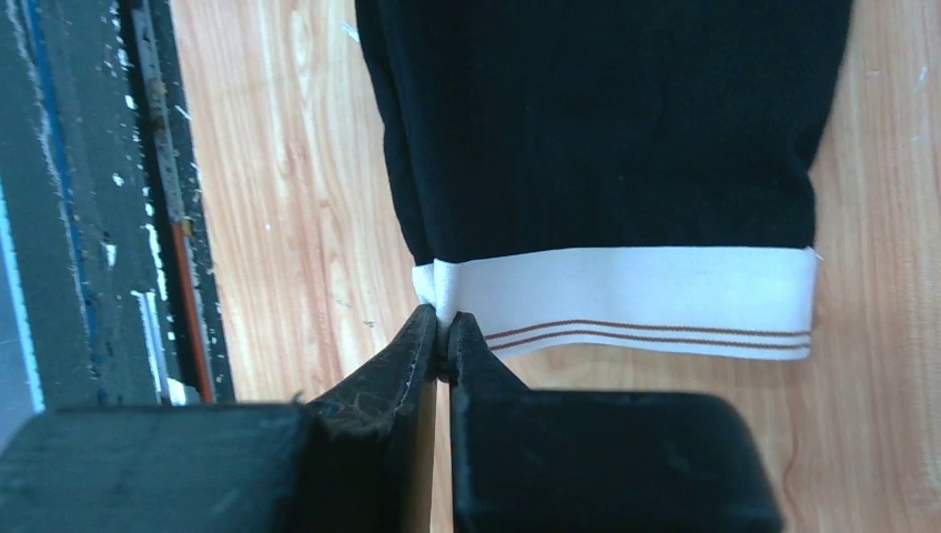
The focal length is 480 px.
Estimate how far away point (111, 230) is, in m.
0.271
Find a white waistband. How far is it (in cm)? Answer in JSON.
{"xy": [644, 291], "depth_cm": 16.9}
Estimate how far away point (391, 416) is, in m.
0.069
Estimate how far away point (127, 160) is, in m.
0.263
